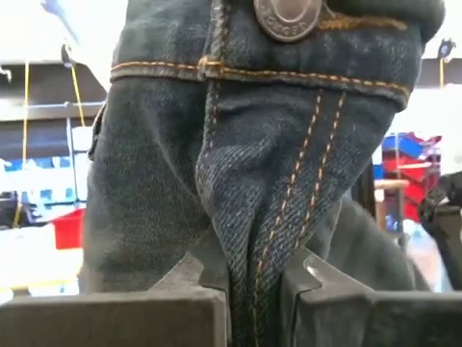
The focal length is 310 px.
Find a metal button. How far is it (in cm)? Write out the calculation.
Pixel: (288, 17)
Edge pixels: (259, 21), (316, 21)
Span in the image = 316 - 259 = 57 px
Real span ≈ 1.6 cm
Depth = focal length × real span / span in the image = 310 × 1.6 / 57 = 8.7 cm
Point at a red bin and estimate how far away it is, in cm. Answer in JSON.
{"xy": [67, 223], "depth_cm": 222.1}
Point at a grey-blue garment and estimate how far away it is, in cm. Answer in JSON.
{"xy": [244, 120], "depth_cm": 9.0}
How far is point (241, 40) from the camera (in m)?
0.089
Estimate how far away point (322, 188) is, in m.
0.084
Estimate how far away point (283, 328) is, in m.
0.067
